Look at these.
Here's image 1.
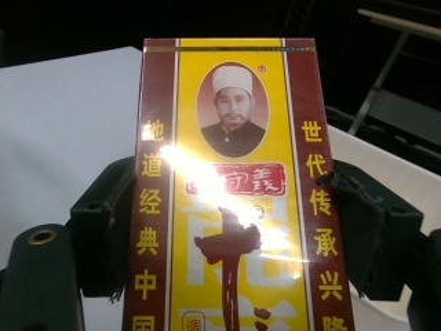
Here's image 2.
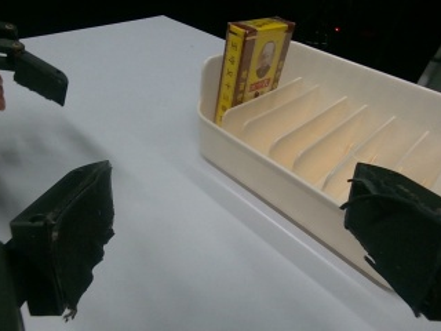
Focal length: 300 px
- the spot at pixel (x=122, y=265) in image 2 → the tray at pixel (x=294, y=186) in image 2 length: 13.5 cm
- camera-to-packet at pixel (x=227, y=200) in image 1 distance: 7.6 cm
